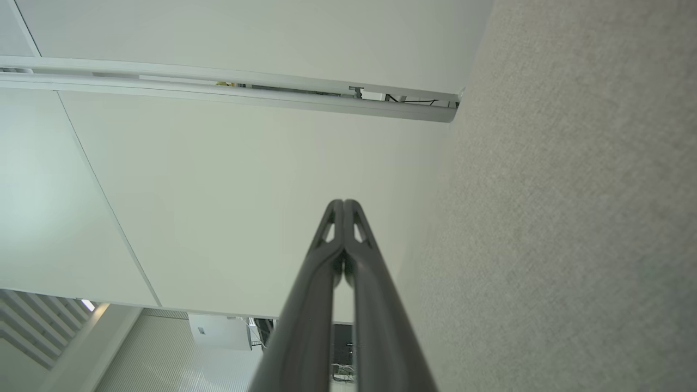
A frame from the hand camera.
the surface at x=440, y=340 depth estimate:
31.7 centimetres
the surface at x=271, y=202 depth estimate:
85.2 centimetres
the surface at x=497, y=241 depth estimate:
22.3 centimetres
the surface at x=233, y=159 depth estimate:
77.9 centimetres
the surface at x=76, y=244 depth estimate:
106.1 centimetres
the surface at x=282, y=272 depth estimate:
103.9 centimetres
